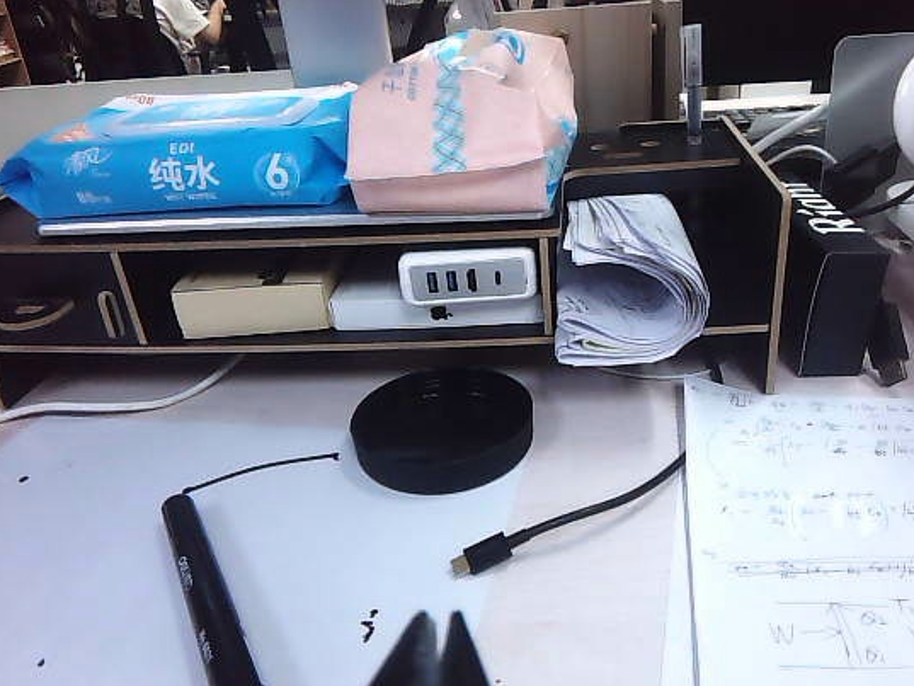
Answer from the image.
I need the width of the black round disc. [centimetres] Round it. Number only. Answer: 10
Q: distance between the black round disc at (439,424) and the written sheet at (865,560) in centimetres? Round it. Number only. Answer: 22
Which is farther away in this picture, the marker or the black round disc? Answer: black round disc
